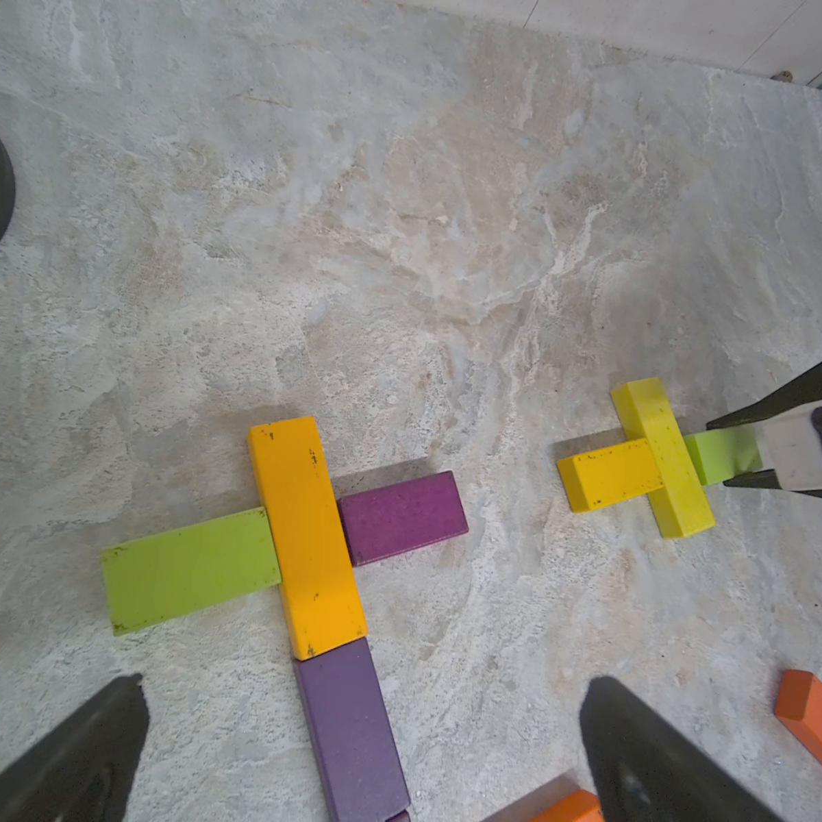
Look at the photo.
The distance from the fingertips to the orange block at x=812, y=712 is 30.3 cm.
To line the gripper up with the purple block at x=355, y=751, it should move 0.4 cm to the left and 8.9 cm down.
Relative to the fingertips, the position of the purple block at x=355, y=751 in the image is lower.
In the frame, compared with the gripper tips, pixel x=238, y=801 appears lower.
